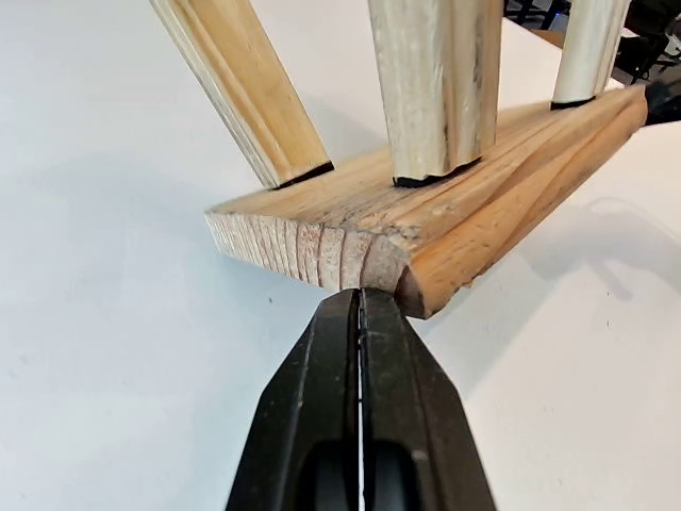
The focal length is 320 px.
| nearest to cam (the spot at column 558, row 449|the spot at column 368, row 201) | spot at column 368, row 201 |
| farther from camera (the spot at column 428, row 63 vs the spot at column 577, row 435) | spot at column 577, row 435 |
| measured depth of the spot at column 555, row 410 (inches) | 7 |
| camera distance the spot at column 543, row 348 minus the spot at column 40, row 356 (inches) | 2 |
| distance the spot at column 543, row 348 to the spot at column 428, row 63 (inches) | 7 |
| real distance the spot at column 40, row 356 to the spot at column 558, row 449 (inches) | 9 |
